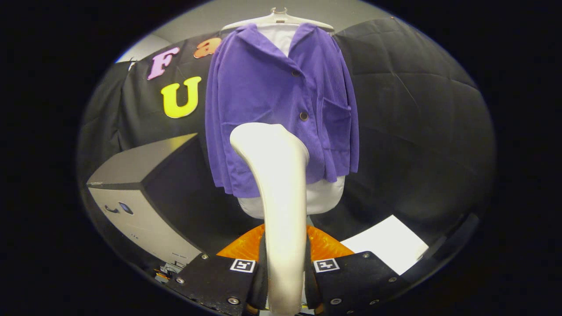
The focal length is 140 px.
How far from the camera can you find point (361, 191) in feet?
2.782

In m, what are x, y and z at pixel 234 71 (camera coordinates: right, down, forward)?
(-0.122, -0.258, 0.266)

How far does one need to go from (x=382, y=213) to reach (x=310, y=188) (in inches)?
24.72

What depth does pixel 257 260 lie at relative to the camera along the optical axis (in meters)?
0.073

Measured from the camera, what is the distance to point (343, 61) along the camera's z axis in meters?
0.291

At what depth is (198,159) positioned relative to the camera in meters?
0.384

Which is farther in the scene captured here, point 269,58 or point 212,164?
point 212,164

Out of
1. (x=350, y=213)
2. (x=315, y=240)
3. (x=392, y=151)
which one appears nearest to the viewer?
(x=315, y=240)

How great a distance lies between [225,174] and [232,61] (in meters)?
0.353

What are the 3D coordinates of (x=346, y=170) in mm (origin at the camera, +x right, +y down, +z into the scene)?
(185, 22, 404)

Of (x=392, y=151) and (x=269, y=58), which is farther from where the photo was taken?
(x=392, y=151)

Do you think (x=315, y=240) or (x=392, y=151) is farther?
(x=392, y=151)

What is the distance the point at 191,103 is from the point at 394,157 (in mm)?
1254

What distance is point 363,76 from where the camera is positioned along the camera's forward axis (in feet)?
1.995

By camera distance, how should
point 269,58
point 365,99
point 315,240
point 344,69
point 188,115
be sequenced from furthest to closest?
1. point 188,115
2. point 365,99
3. point 344,69
4. point 269,58
5. point 315,240

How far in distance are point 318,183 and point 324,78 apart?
0.328 metres

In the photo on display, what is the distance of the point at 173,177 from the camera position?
0.775 ft

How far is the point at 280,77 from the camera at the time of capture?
0.287 metres

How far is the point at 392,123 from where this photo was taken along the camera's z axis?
21.28 inches

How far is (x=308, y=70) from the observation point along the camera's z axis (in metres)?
0.282

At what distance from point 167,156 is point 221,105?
0.602 feet

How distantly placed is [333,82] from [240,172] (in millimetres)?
367

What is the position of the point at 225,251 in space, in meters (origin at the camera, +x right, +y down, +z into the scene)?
(-0.042, 0.073, 0.079)
